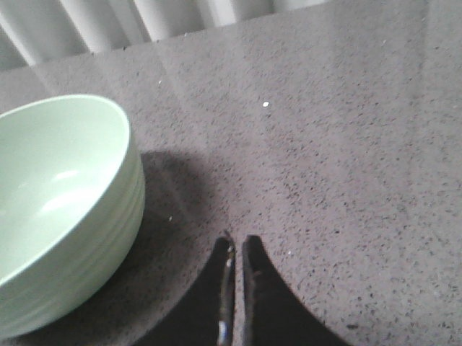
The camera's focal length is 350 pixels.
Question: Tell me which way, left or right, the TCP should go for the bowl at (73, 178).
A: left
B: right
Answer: A

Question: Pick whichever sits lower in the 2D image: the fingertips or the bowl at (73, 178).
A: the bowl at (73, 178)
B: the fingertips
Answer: B

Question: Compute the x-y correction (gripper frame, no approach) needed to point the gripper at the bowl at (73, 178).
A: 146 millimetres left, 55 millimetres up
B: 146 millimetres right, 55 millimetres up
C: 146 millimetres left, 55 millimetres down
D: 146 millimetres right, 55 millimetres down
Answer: C

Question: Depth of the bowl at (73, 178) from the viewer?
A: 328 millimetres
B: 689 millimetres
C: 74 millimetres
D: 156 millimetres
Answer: A

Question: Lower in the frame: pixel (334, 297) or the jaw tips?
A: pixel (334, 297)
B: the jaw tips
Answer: A

